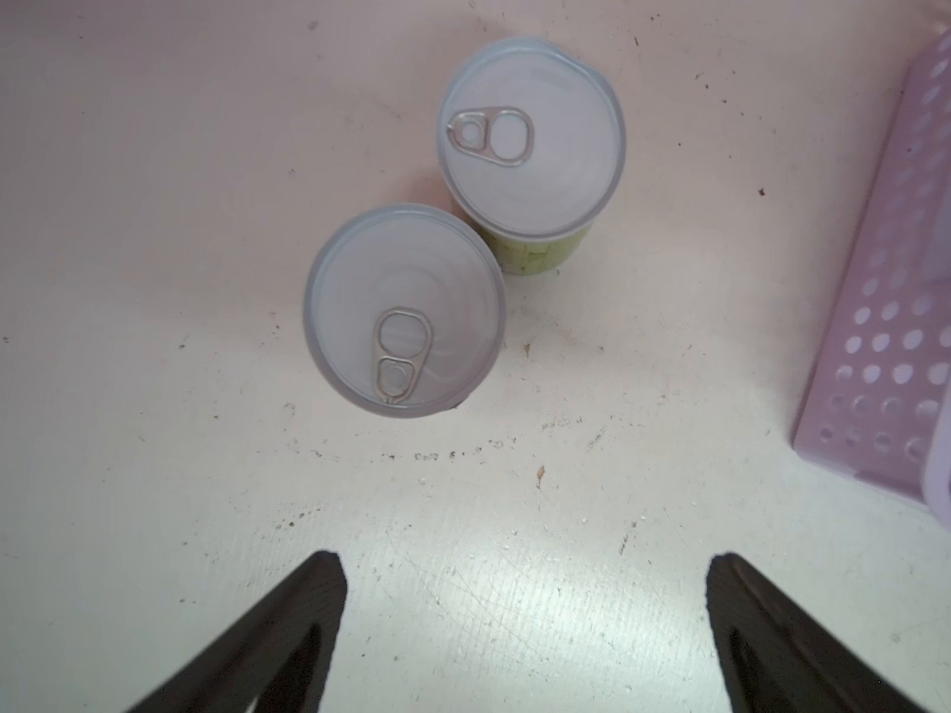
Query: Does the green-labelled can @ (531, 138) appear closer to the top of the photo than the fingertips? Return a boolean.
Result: True.
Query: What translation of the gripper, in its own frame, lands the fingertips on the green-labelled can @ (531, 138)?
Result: Right by 0.3 cm, up by 8.7 cm, forward by 11.1 cm.
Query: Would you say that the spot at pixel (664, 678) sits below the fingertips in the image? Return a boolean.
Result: True.
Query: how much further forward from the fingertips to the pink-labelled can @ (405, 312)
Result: About 7.7 cm.
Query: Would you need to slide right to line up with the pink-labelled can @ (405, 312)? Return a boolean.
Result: False
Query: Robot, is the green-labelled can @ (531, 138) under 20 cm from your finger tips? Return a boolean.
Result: True
